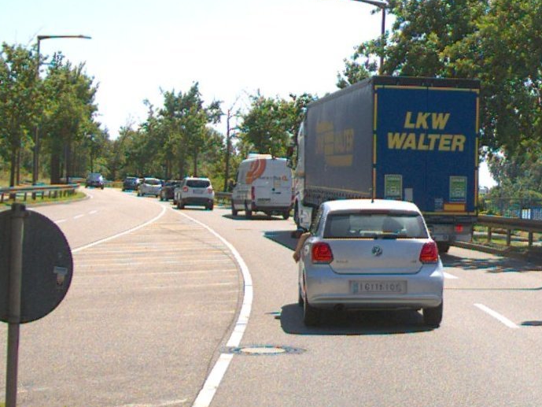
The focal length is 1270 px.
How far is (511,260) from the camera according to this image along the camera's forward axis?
2786 centimetres

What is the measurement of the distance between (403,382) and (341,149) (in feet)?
79.2

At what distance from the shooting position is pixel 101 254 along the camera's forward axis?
2961cm

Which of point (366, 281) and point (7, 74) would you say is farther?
point (7, 74)

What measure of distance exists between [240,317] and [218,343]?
7.88ft

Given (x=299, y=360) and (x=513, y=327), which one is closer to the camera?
(x=299, y=360)

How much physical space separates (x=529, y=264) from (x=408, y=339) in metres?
13.4

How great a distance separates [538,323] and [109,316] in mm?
5266

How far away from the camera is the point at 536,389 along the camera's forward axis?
10.1m

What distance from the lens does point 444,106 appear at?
2922 cm

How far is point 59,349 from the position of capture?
42.5ft

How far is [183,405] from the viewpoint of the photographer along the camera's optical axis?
9.83m

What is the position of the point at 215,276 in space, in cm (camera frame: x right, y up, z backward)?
(-95, -124, -2292)

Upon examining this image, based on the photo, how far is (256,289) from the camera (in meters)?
20.4

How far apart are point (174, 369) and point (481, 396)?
3.08 m

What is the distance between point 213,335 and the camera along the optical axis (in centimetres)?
1406

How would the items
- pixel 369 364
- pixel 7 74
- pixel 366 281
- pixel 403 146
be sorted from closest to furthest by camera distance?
pixel 369 364 → pixel 366 281 → pixel 403 146 → pixel 7 74

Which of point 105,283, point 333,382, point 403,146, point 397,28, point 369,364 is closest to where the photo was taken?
point 333,382

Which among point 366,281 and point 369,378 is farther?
point 366,281

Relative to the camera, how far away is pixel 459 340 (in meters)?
13.7

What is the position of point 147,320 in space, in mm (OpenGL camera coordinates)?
(-1466, -1340, -15681)

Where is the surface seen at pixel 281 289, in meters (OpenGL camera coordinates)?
(0.17, -1.30, -20.41)

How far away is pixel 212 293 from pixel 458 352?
25.3 ft
